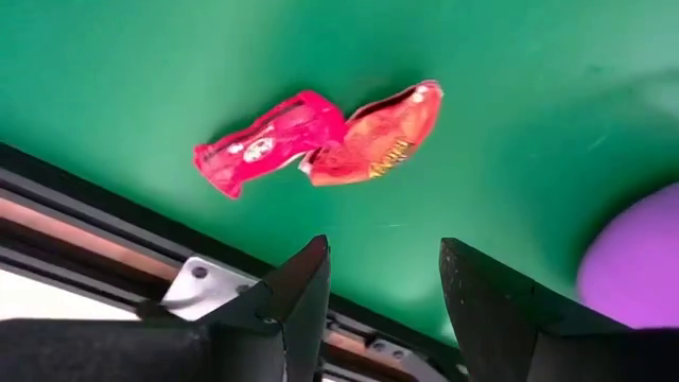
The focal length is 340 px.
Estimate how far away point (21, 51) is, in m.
0.164
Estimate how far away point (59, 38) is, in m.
0.163
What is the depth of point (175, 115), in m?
0.186
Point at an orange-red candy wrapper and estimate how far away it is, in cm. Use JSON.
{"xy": [389, 125], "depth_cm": 17.8}
